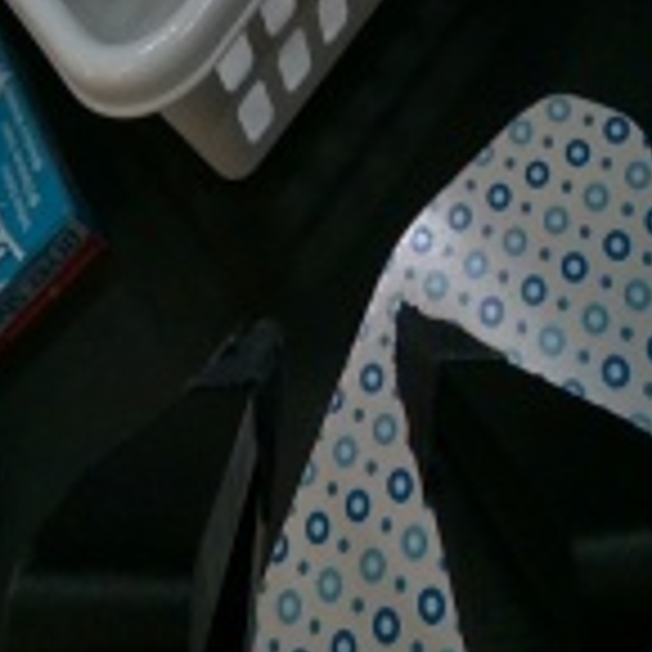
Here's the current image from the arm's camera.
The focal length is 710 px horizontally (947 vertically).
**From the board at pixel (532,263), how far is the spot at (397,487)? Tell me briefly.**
Roughly 7.9 cm.

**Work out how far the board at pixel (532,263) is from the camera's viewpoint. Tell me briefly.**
Looks like 26.1 cm.

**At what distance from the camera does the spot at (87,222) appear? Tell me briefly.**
About 35.4 cm from the camera.

